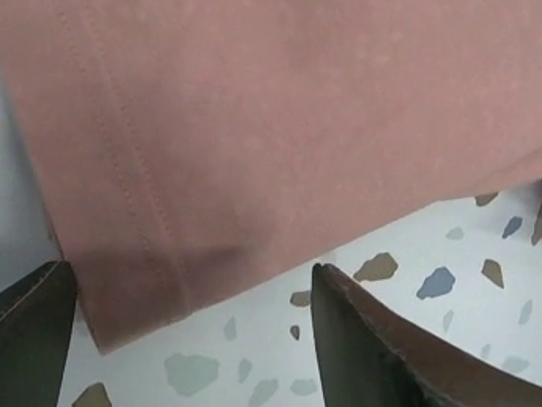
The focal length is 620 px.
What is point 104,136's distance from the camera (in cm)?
15.4

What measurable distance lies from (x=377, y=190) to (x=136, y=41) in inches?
3.22

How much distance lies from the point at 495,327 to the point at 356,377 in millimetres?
183

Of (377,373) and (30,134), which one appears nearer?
(377,373)

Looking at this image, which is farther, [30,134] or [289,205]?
[289,205]

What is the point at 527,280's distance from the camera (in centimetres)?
27.0

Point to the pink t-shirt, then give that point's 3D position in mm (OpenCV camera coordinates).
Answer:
[341, 13], at (19, -52, 167)

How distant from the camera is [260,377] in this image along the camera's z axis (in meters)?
0.212

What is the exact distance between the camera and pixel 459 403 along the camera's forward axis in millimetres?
73

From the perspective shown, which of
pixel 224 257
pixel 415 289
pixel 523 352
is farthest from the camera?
pixel 523 352

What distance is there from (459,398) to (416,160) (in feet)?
0.386

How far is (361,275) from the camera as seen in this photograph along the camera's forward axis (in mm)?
222

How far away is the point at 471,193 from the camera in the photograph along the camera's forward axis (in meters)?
0.209

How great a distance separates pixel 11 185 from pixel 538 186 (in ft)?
0.666

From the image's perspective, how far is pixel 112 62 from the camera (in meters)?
0.150

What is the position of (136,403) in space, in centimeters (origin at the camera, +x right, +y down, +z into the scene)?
(-4.2, 6.2, 19.0)

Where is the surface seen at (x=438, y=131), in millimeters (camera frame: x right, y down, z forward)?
(50, -21, 186)

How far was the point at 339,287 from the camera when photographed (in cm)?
12.6
